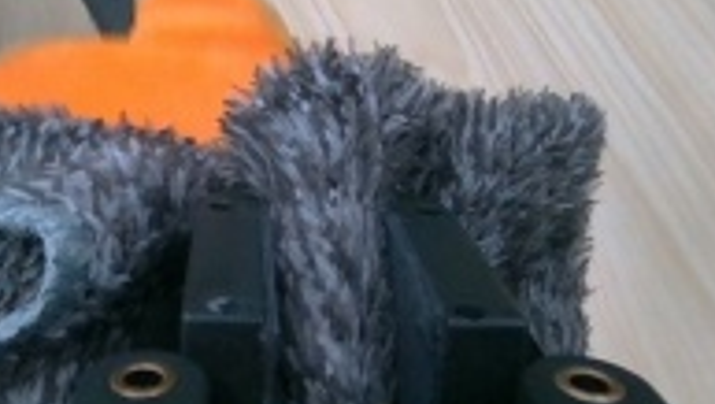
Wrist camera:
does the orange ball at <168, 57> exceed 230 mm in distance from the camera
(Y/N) N
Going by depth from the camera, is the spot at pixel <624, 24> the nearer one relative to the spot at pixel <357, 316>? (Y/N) N
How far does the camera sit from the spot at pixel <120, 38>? 135 mm
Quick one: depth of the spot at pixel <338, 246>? 89 mm
